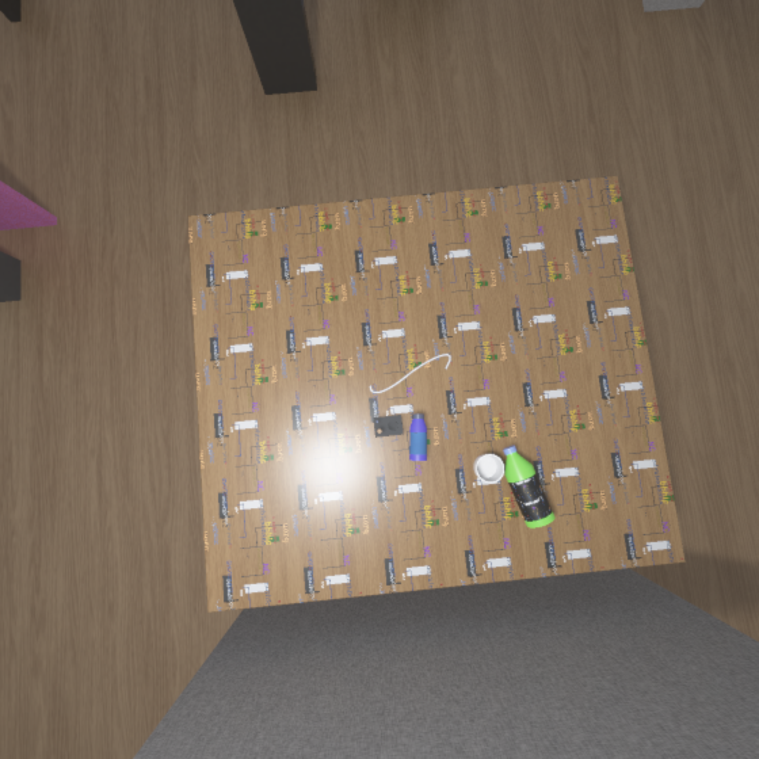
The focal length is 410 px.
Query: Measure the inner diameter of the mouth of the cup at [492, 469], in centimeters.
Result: 6.3
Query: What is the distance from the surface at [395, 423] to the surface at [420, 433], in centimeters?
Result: 7.5
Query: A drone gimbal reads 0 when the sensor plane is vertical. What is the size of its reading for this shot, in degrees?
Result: 84
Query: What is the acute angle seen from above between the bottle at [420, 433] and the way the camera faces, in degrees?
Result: 0
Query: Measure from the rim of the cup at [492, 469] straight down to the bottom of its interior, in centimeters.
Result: 4.4
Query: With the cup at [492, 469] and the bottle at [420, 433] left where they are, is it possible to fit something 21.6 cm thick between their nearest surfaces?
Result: No.
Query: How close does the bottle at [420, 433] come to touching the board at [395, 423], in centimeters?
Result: 1.5
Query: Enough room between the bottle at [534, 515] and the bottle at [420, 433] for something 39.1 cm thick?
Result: No.
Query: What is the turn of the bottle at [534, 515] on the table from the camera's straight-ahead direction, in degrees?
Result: 23
